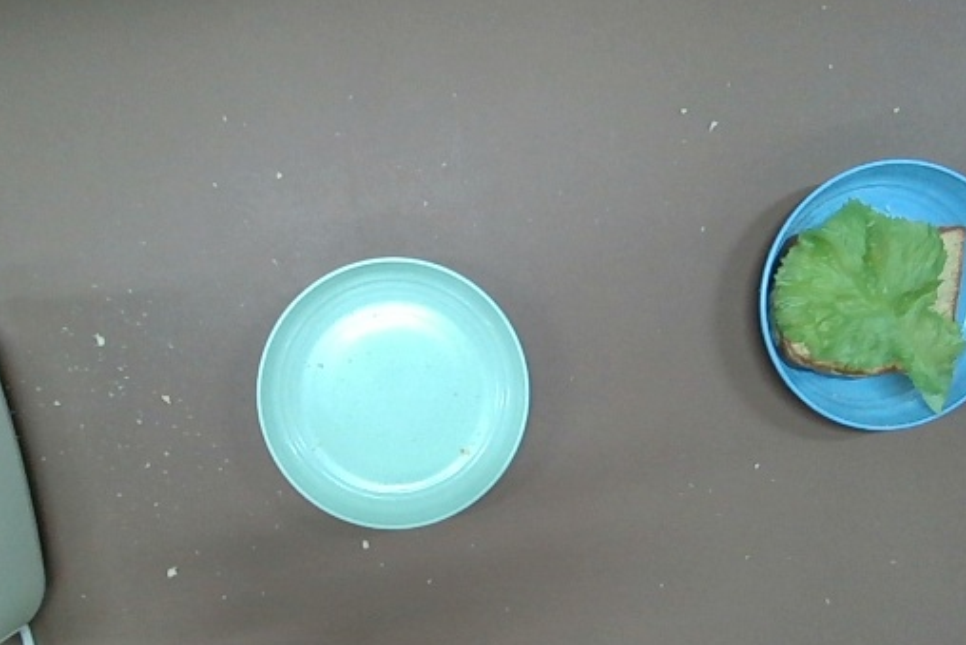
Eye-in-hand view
Operator: Planning a pinch grasp: is the blue plate at <392, 381> narrower than the 120 mm finger gap? Yes or no?
Robot: no
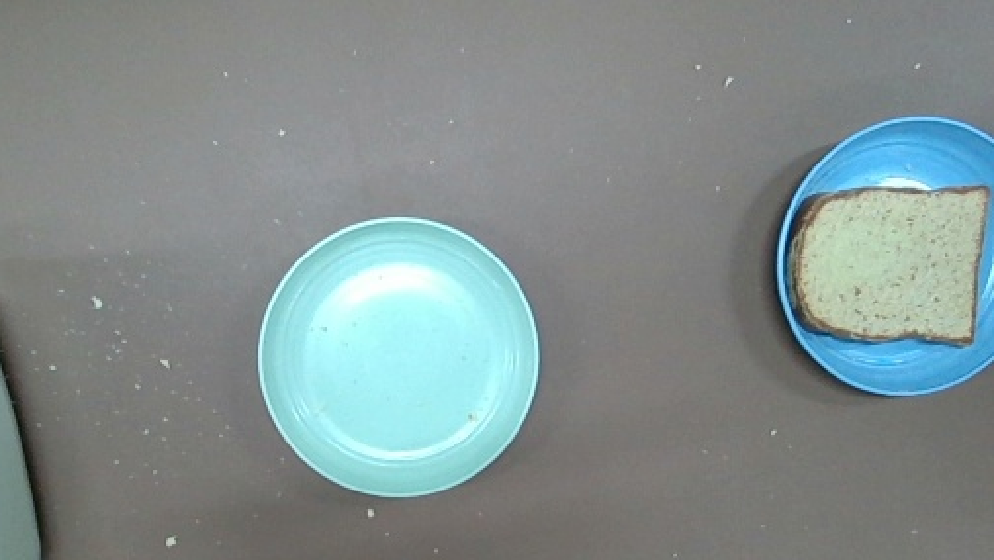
Operator: Planning a pinch grasp: is the bread slice narrower than the 100 mm finger gap? Yes or no?
Robot: no
